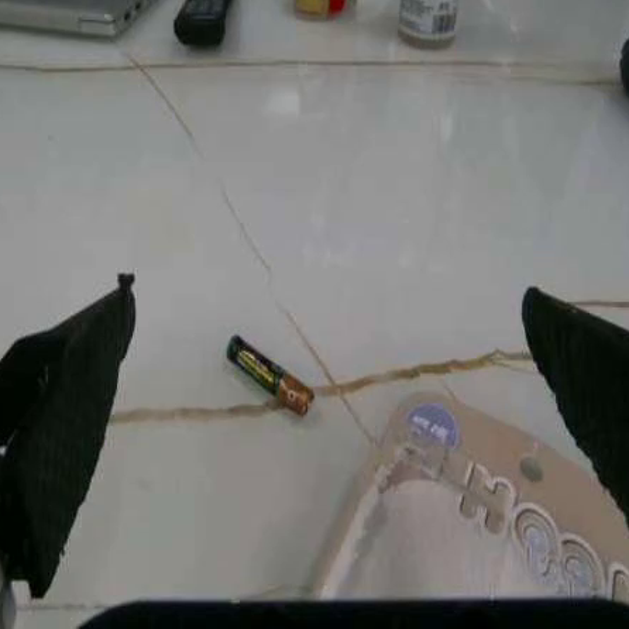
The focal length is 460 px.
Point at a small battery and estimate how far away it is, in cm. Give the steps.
Pixel: (270, 377)
Edges: (227, 346), (310, 407)
Apparent size = sqrt((310 - 227)^2 + (407 - 346)^2) = 103 px
Real size ≈ 4.4 cm
Distance = focal length * real size / apparent size = 460 * 4.4 / 103 = 19.7 cm
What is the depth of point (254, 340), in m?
0.224
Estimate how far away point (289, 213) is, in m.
0.279
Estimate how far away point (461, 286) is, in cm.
24.2
